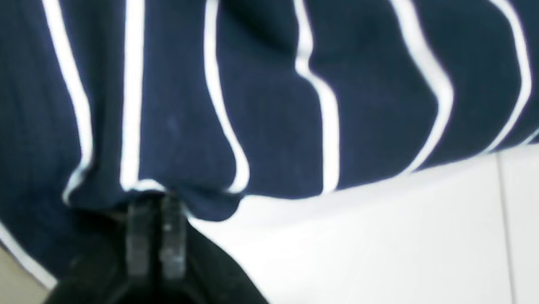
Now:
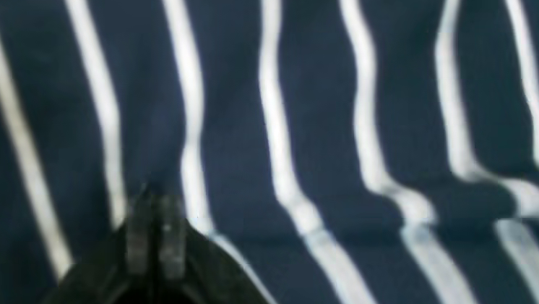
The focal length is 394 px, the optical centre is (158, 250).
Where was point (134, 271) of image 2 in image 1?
on the gripper
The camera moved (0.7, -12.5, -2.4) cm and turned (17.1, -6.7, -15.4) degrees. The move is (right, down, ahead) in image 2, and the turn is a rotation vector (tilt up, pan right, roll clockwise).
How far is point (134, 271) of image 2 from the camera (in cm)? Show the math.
Same point in image 1: it moves with the camera, so can't triangulate
Estimated depth ≈ 8.7 cm
